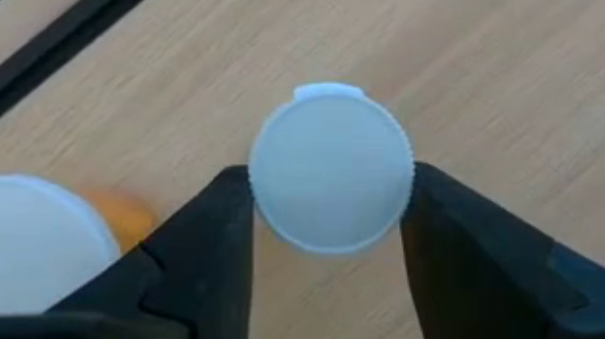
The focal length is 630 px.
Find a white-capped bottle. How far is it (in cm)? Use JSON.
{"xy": [330, 167], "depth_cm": 9.6}
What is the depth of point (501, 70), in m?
0.17
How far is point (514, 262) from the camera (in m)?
0.07
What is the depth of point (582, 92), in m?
0.17
